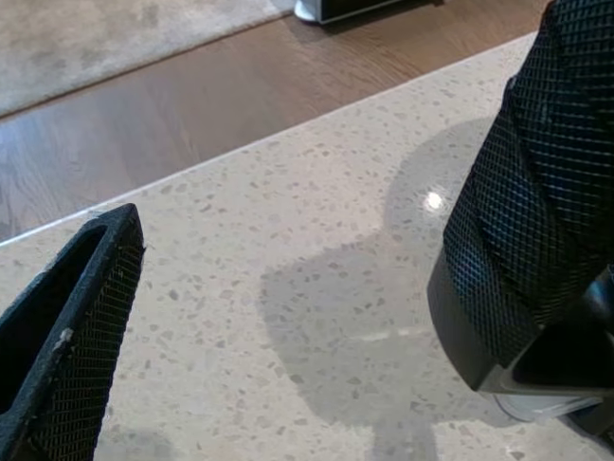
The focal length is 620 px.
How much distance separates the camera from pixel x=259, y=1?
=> roughly 66.7 in
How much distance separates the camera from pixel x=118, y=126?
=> roughly 57.3 in
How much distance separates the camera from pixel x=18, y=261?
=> roughly 9.7 in
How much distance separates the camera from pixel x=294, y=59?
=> roughly 61.5 in
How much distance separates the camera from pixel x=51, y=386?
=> roughly 3.2 in
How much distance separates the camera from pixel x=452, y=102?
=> roughly 11.6 in
